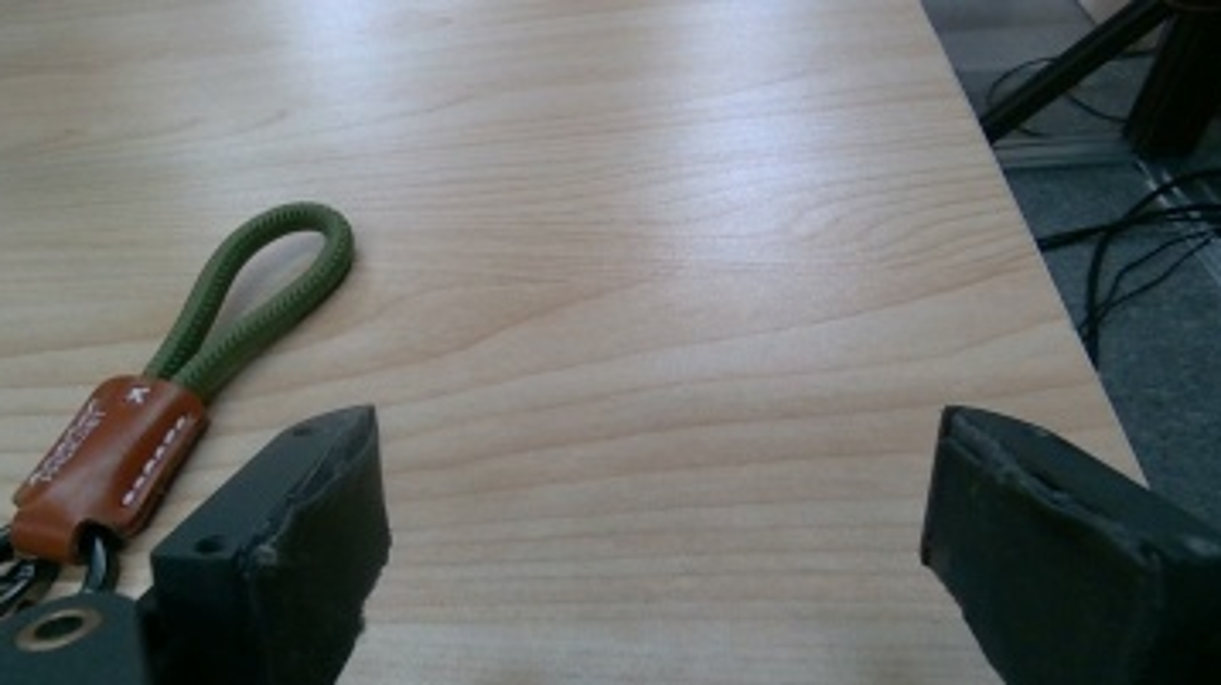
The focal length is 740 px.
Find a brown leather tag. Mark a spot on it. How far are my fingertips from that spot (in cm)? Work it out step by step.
Where the fingertips would meet: at (653, 465), depth ≈ 11.2 cm
Brown leather tag: at (97, 485), depth ≈ 14.0 cm
Ahead = object depth - fingertip depth = 14.0 - 11.2 = 2.8 cm
Right of the fingertips ≈ -10.3 cm
Down from the fingertips ≈ 0.6 cm
Total distance = √(ahead² + right² + down²) = √(2.8² + (-10.3)² + 0.6²) = 10.7 cm
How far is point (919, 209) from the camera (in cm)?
17.8
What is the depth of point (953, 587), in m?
0.09
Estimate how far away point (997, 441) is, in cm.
8.3
